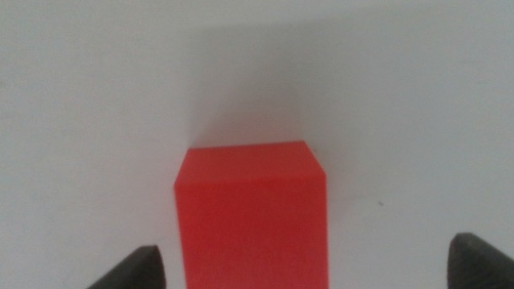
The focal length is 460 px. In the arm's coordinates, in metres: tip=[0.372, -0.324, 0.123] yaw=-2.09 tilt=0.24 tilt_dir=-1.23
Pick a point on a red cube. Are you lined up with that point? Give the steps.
Red cube: pixel (251, 187)
Going straight down, the gripper lands at: (298, 233)
Offset right in the image ≈ -0.014 m
Offset up in the image ≈ 0.016 m
Image right, in the arm's axes = (cos(yaw), sin(yaw)) = (cos(-2.09), sin(-2.09)) = (-0.496, -0.868)
Image up, in the arm's axes = (-sin(yaw), cos(yaw)) = (0.868, -0.496)
Move = offset right * image right + offset up * image up = -0.014 * (-0.496, -0.868) + 0.016 * (0.868, -0.496) = (0.021, 0.004) m
New position = tip + move = (0.372, -0.324) + (0.021, 0.004) = (0.393, -0.320) m
Length of the move = sqrt(0.021^2 + 0.004^2) = 0.021 m
Lined up (within 0.02 m)? 0.021 >= 0.02, so no
